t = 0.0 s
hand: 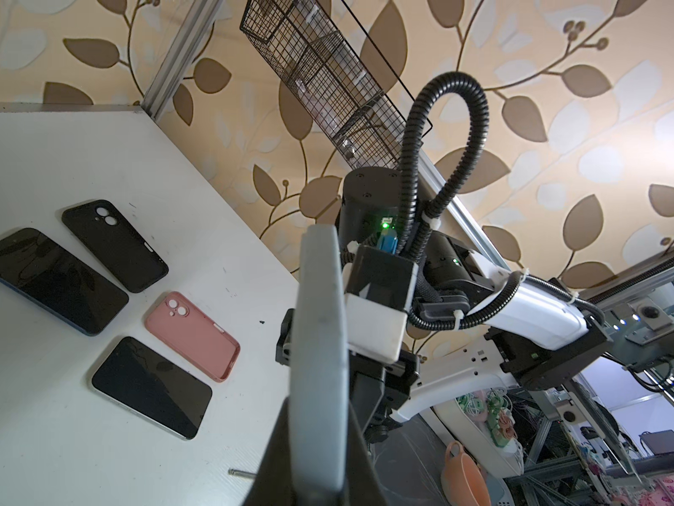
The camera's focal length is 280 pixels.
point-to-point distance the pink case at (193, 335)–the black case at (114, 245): 17.9 cm
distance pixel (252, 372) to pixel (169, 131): 62.6 cm
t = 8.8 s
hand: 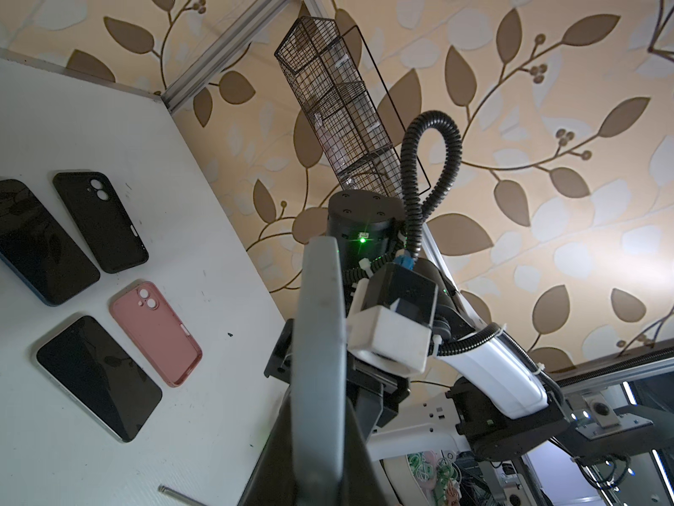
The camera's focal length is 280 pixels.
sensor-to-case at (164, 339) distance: 41.5 cm
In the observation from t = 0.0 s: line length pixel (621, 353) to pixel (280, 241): 78.4 cm
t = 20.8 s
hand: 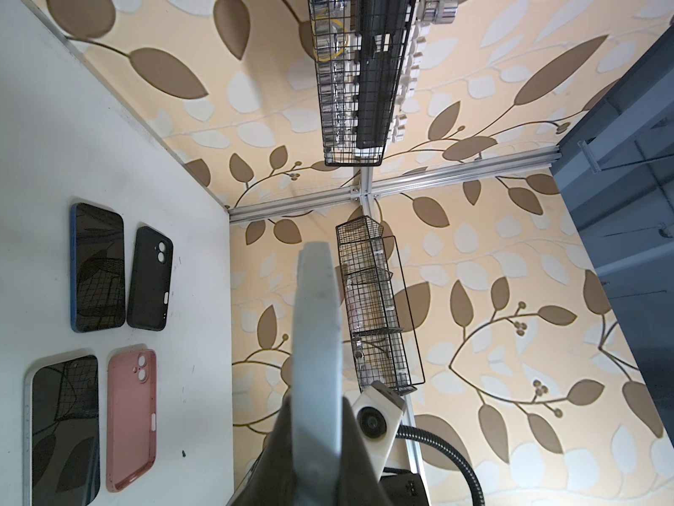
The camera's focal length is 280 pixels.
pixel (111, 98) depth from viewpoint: 41.0 cm
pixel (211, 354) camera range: 58.9 cm
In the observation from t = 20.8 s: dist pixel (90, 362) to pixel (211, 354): 29.6 cm
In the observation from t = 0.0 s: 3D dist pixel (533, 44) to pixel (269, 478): 72.7 cm
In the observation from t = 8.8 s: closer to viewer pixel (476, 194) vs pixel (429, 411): pixel (429, 411)
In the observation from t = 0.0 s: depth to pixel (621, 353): 61.1 cm
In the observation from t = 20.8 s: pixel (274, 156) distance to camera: 66.3 cm
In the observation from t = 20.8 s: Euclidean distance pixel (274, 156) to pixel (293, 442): 66.9 cm
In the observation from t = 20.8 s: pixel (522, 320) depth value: 72.7 cm
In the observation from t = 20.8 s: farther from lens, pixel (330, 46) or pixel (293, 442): pixel (330, 46)
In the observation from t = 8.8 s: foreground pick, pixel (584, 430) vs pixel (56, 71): pixel (56, 71)
